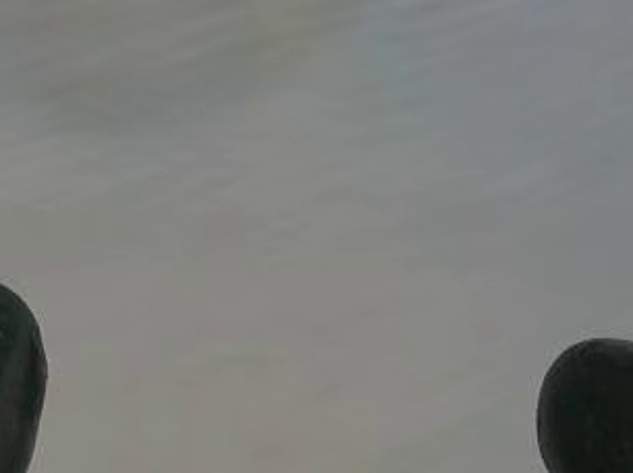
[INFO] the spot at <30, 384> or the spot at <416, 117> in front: the spot at <30, 384>
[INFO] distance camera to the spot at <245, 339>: 8 inches
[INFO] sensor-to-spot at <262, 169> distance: 7 inches
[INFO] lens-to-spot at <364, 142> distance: 7 inches
